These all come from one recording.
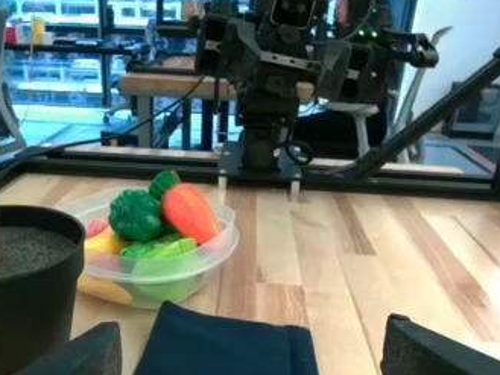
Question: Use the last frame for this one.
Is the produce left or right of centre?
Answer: left

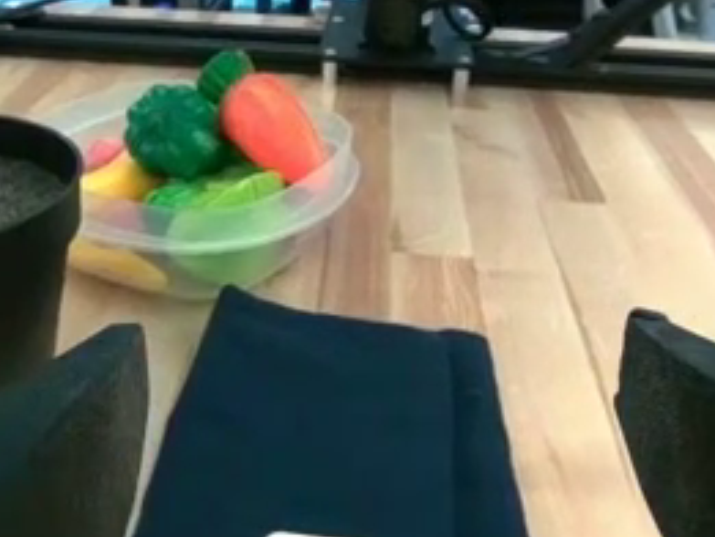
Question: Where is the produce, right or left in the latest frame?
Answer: left

